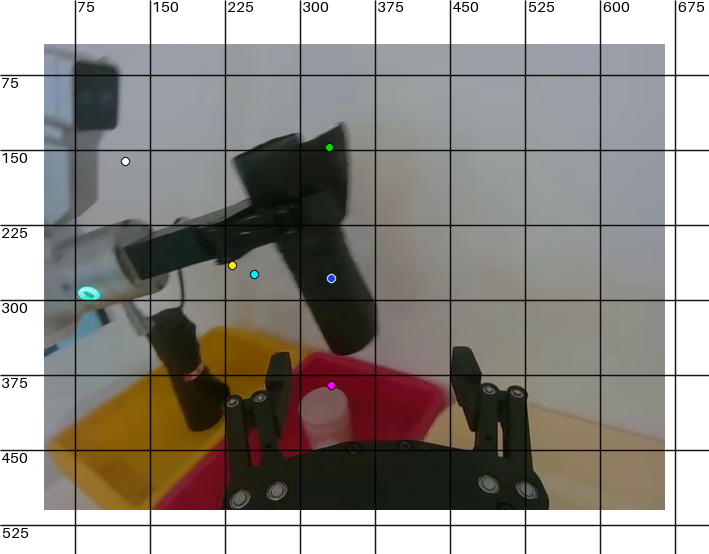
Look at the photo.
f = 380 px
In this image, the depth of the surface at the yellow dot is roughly 53.7 cm.
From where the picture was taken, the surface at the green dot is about 22.3 cm away.
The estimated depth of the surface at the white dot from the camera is 57.2 cm.
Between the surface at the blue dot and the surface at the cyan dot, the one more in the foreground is the surface at the blue dot.
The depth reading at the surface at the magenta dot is 48.4 cm.
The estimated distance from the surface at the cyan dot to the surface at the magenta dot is 18.1 cm.
